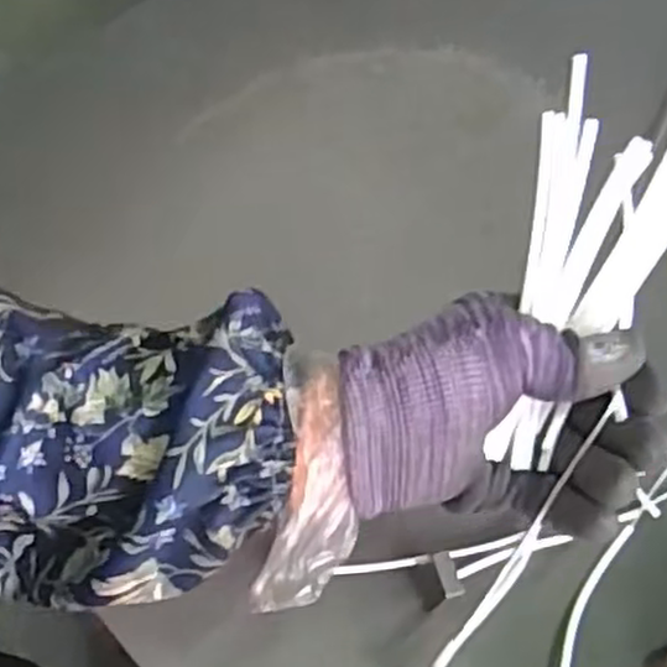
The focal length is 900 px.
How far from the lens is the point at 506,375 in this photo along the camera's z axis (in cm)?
32.7

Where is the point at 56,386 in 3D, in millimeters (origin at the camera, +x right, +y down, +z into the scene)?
(-97, 20, 315)

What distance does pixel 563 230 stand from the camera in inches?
14.46

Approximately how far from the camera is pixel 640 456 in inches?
12.86

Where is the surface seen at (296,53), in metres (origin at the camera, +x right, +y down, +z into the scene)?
(-0.028, -0.202, 0.721)

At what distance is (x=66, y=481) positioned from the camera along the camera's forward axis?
12.93 inches

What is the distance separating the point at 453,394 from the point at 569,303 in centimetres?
8.0

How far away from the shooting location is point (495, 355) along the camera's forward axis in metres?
0.327

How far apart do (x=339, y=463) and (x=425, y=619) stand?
0.223 meters

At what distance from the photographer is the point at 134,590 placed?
34.5 cm

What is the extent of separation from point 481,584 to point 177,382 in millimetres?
261

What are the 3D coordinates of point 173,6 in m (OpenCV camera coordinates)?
(-0.122, -0.242, 0.739)

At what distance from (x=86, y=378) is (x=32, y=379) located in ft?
0.059

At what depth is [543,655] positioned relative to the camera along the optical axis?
0.489 meters

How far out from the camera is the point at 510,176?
0.678 meters

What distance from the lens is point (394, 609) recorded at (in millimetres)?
504
